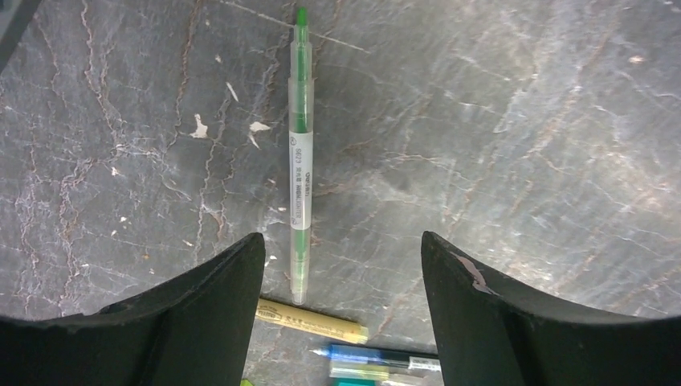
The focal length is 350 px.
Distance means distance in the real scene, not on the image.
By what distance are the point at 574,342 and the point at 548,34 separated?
129 mm

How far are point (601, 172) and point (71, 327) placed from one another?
0.203 meters

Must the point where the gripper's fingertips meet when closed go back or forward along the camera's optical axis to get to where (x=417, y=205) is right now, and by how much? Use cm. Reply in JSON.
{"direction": "forward", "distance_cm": 2.3}

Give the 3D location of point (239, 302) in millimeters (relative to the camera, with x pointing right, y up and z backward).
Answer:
(-35, -36, -114)

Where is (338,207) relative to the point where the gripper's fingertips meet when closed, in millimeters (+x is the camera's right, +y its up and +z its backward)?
(-2, 12, -21)

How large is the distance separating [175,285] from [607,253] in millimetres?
219

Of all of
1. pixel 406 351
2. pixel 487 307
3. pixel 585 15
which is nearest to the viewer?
pixel 487 307

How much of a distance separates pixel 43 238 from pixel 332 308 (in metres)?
0.154

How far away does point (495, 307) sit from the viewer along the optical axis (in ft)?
0.239

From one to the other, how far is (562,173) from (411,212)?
75 millimetres

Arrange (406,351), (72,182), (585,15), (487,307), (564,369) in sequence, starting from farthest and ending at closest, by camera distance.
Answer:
(406,351)
(72,182)
(585,15)
(487,307)
(564,369)

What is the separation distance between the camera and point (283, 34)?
13.0 cm

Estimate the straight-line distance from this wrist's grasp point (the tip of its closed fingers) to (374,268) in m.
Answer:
0.051

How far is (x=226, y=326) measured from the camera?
102 mm

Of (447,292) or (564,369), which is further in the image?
(447,292)

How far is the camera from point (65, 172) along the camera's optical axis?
15.4 cm

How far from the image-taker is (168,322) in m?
0.071

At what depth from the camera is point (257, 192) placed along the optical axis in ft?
0.538

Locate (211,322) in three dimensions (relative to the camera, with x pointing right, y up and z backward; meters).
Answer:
(-0.036, -0.034, -0.092)

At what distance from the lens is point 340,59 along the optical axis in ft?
0.444

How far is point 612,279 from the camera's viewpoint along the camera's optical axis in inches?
8.07

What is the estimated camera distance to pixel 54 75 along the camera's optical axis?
133 mm

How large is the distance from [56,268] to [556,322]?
0.227m

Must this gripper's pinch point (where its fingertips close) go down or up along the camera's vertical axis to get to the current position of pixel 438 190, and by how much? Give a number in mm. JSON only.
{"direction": "up", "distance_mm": 20}

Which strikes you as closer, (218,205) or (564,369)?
(564,369)

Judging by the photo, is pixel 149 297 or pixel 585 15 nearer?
pixel 149 297

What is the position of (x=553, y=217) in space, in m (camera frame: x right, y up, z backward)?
(0.108, -0.012, -0.179)
